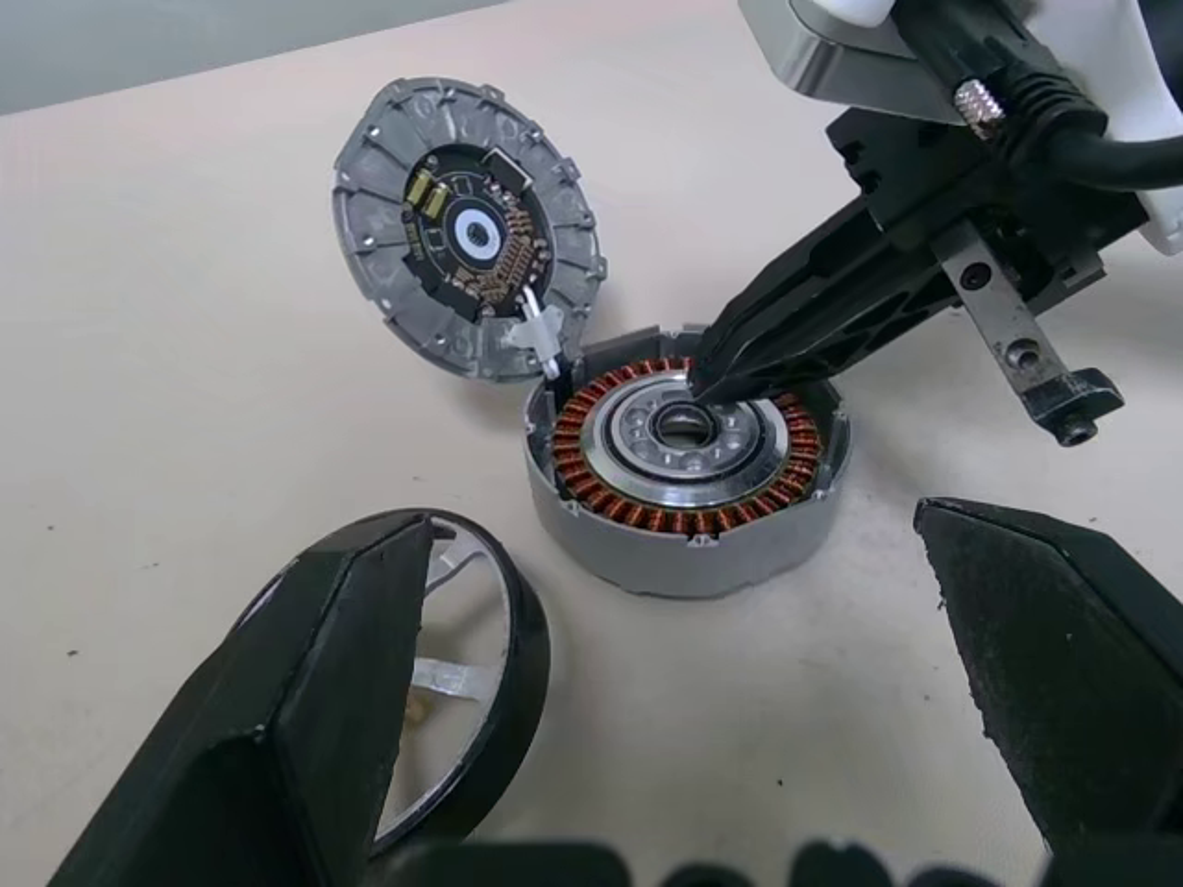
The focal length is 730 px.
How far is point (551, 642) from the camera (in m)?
0.185
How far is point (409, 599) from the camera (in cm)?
9.4
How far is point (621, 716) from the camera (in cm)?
17.0
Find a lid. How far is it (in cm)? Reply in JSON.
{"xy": [466, 222], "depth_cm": 21.4}
